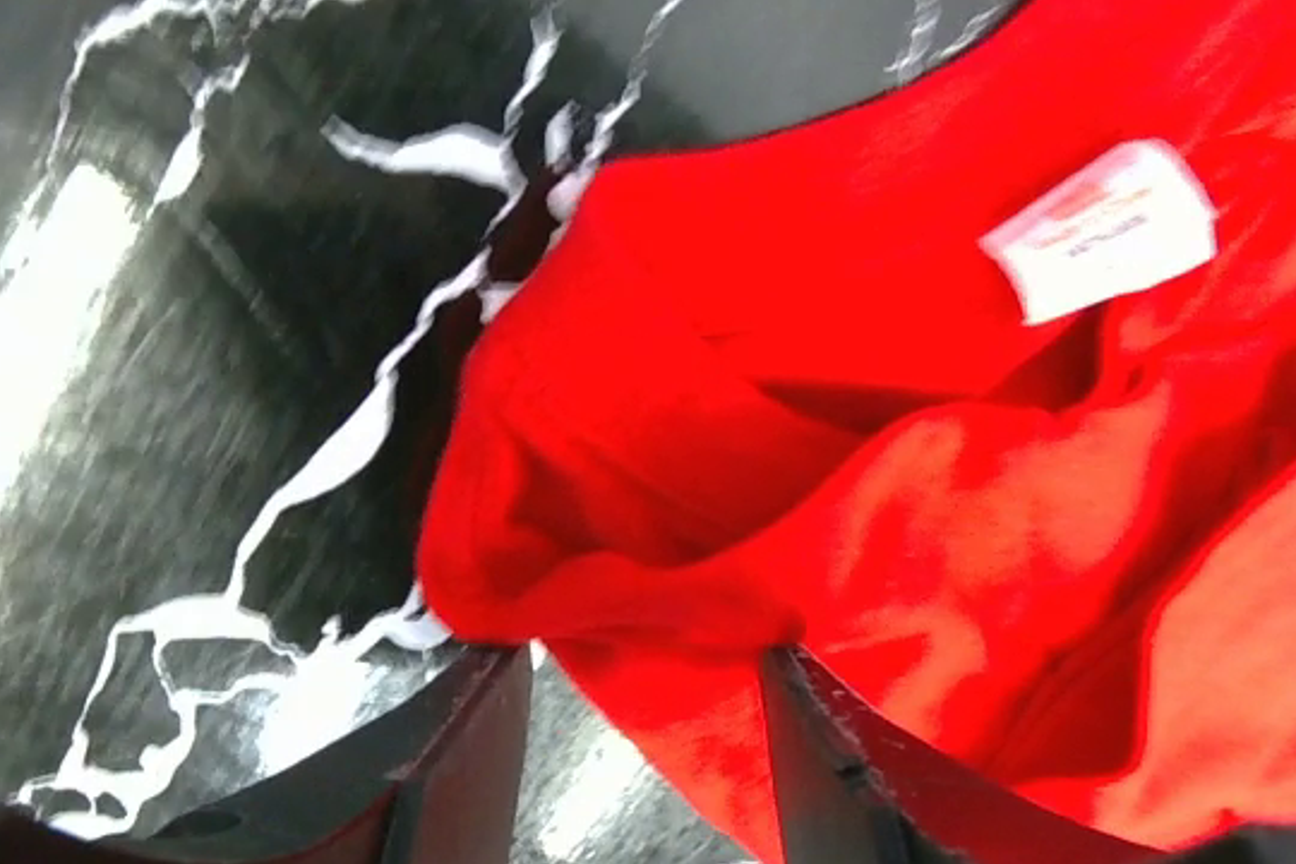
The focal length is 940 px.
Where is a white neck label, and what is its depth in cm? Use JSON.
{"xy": [1124, 226], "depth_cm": 13.3}
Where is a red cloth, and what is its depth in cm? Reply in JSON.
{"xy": [1102, 546], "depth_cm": 15.7}
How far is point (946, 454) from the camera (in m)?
0.14
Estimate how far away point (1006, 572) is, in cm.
15.3
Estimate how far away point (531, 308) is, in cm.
12.7
